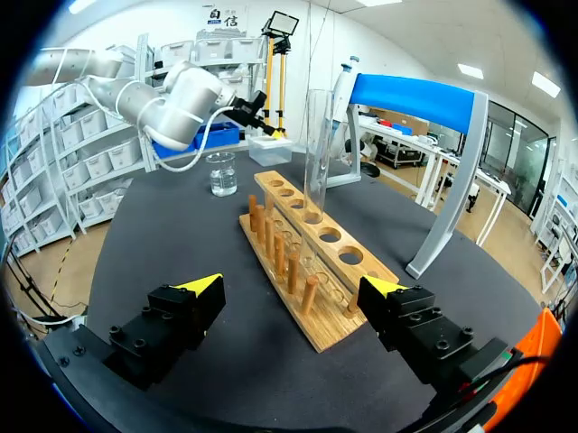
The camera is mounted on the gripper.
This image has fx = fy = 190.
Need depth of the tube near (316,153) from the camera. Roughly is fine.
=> About 15 cm
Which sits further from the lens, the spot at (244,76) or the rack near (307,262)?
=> The spot at (244,76)
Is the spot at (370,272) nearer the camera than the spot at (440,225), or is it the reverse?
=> The spot at (370,272)
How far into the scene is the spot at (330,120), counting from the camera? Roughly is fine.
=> About 14 cm
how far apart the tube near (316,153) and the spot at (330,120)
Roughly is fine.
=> About 3 cm
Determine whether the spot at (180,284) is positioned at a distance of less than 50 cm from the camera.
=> Yes
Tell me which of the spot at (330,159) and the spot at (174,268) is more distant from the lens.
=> The spot at (330,159)
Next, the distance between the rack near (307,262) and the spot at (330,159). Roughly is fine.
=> About 48 cm
